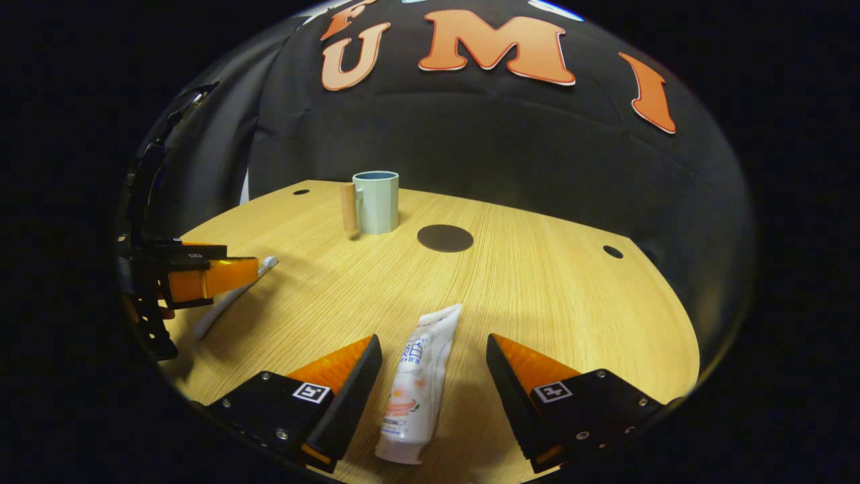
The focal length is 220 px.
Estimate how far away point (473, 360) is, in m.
0.155
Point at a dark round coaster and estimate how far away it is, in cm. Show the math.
Location: (440, 237)
Edge pixels: (418, 238), (472, 238)
Apparent span = 472 − 418 = 54 px
Real span ≈ 8.7 cm
Depth = focal length × real span ÷ apparent span = 220 × 8.7 ÷ 54 = 35.4 cm
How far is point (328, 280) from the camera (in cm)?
23.2
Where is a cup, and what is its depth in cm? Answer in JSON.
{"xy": [368, 195], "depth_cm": 29.9}
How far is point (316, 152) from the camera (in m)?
0.596
